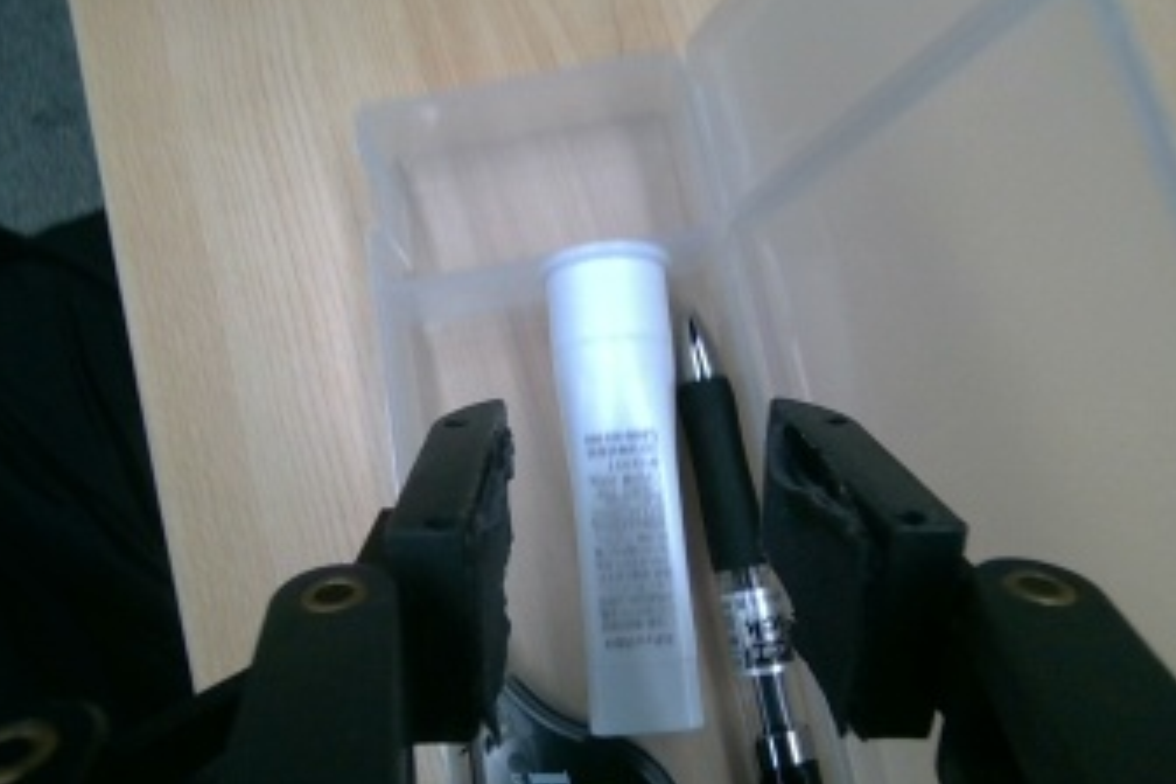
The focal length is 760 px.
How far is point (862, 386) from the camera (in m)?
0.162
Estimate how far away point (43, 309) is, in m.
0.257
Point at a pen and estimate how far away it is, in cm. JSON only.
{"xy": [757, 607], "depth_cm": 14.4}
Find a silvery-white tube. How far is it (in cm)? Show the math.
Pixel: (607, 274)
Opposite edges: (604, 243), (642, 728)
Span in the image = √((642 − 604)² + (728 − 243)²) = 486 px
Actual span ≈ 9.0 cm
Depth = focal length × actual span ÷ span in the image = 760 × 9.0 ÷ 486 = 14.1 cm
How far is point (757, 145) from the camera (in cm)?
17.5
